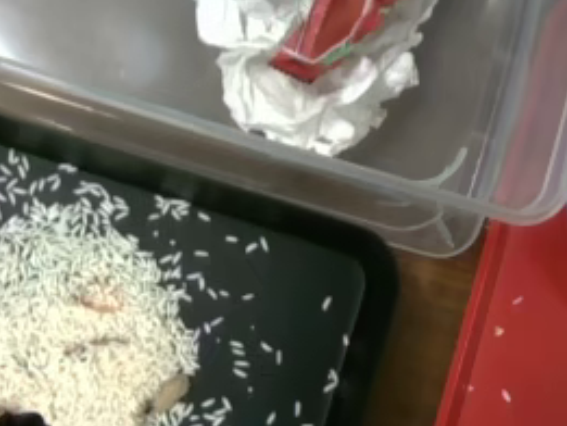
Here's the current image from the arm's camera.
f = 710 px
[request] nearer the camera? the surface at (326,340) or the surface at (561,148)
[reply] The surface at (561,148).
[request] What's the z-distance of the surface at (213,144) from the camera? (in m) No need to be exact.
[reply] 0.34 metres.
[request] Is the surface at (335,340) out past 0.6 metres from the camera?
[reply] Nope.
